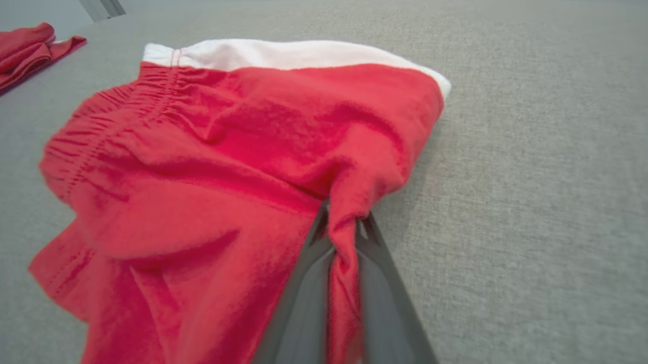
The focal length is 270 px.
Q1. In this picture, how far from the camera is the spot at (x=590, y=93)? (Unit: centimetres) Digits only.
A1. 15.1

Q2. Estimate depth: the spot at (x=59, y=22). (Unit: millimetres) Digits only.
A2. 716

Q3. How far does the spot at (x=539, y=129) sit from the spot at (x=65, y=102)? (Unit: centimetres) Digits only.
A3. 37.3

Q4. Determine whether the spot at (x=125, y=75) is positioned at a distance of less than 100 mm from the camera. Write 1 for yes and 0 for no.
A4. 0

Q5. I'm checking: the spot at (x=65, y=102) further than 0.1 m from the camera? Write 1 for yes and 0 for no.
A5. 1

